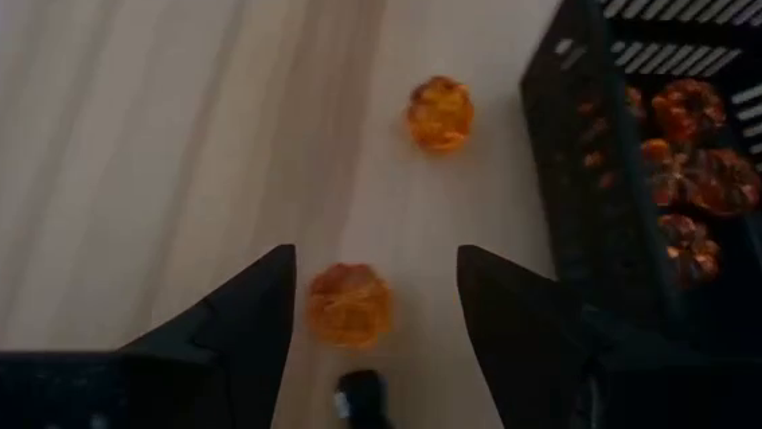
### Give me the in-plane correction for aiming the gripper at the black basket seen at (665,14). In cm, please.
9.3 right and 6.2 up

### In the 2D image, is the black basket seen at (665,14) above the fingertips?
yes

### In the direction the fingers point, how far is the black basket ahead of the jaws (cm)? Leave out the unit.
5.5

